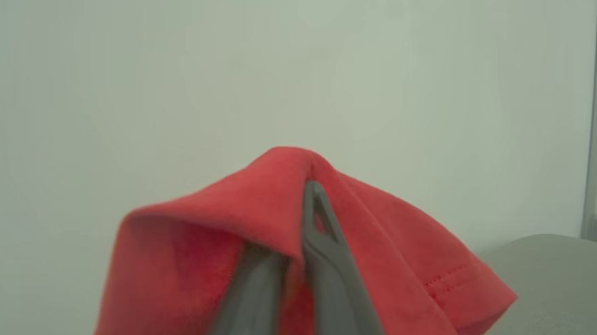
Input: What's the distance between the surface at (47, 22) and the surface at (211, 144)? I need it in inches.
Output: Roughly 7.9in in a straight line.
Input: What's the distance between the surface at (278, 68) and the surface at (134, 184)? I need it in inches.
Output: Roughly 8.7in in a straight line.
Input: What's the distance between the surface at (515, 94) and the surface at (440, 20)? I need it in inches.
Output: Roughly 9.4in in a straight line.
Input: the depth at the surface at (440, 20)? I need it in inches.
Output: It's roughly 19.2in from the lens.
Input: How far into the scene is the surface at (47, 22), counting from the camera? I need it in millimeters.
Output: Around 341mm.
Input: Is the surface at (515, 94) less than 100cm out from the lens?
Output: yes
